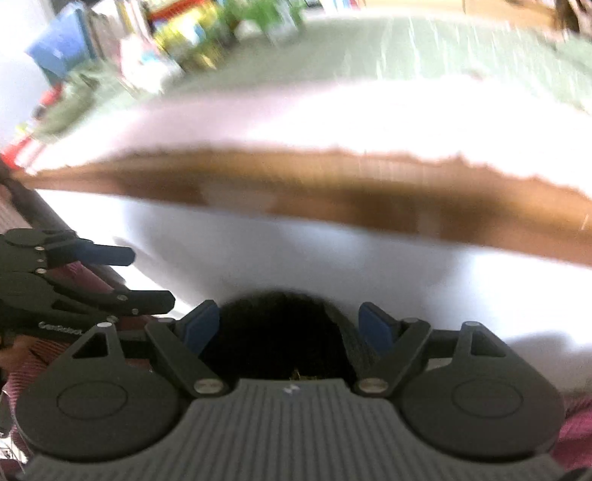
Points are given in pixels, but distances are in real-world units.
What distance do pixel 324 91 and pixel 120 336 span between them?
0.175 m

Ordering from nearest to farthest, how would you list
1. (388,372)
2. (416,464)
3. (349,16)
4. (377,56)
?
(416,464), (388,372), (377,56), (349,16)

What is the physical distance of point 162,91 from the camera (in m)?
0.256

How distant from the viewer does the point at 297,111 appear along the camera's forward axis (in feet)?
0.510

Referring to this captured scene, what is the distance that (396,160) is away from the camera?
12.2cm

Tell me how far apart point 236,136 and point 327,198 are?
0.064 m

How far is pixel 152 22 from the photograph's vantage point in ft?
1.802

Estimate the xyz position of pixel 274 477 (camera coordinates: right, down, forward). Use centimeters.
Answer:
(-0.3, 3.7, 3.3)

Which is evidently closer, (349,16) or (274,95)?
(274,95)

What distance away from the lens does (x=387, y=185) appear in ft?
0.420

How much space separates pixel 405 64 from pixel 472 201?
0.131 m

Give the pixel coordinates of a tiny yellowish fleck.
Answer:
(296, 373)

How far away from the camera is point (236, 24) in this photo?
260 millimetres

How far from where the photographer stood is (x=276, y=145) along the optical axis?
0.142 metres

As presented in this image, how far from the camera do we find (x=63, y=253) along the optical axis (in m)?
0.138

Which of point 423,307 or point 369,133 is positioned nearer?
point 369,133

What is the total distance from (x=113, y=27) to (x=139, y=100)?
505mm

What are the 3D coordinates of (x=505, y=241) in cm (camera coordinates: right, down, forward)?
(12.6, 0.1, 13.6)
